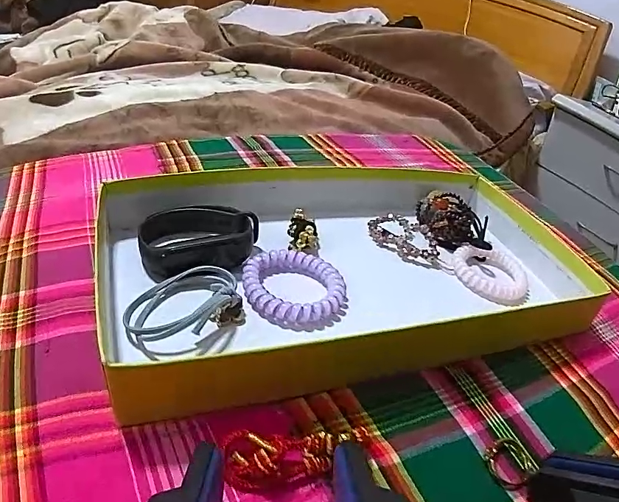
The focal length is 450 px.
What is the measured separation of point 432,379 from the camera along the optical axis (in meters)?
0.20

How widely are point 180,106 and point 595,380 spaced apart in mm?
647

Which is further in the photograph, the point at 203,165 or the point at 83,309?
the point at 203,165

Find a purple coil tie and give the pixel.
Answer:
(295, 288)

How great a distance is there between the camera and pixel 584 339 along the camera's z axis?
0.814ft

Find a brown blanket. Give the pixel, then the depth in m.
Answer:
(67, 95), 0.666 m

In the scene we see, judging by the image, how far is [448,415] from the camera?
18.2 centimetres

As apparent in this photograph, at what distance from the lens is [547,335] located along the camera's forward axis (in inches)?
9.18

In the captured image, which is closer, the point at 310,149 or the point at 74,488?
the point at 74,488

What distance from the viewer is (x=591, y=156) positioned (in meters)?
0.81

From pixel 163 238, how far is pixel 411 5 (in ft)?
5.13

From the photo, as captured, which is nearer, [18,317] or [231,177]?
[18,317]

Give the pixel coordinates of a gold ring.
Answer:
(509, 459)

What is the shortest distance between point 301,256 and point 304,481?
0.426ft

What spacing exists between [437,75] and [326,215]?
0.76 m

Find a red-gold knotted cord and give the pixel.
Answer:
[288,455]

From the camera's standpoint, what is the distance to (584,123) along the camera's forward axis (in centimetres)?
79.6

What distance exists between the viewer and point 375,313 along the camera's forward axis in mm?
229

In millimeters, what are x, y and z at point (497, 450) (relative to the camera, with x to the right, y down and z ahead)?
(83, 82, 169)

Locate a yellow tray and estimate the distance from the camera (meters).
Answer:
(347, 349), 0.168 meters

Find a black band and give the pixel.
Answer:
[197,241]

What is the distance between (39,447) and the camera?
0.441ft

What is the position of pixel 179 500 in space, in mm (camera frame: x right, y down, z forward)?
(-28, 53, 84)
